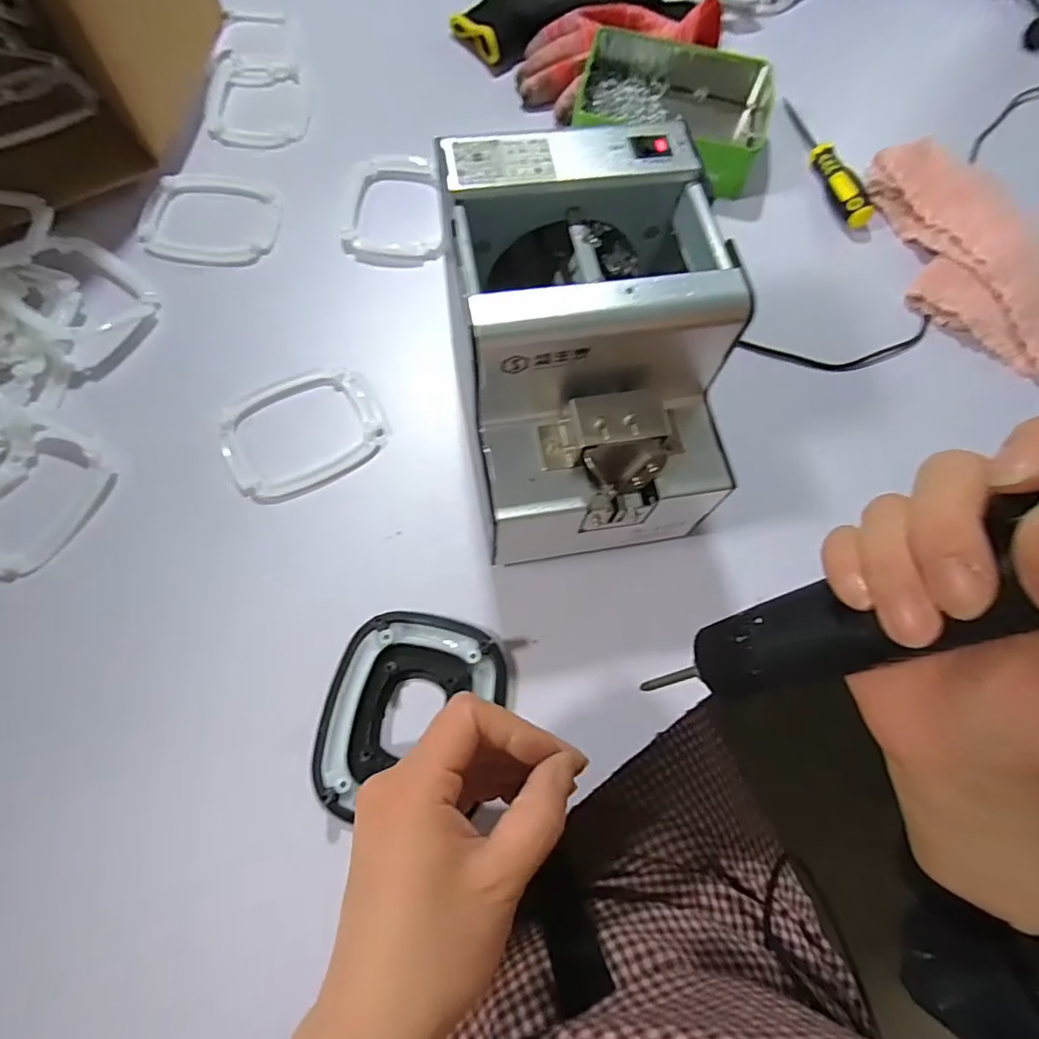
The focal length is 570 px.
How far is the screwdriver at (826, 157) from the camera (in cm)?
47.7
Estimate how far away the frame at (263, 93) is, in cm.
48.1
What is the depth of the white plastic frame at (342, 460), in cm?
38.1
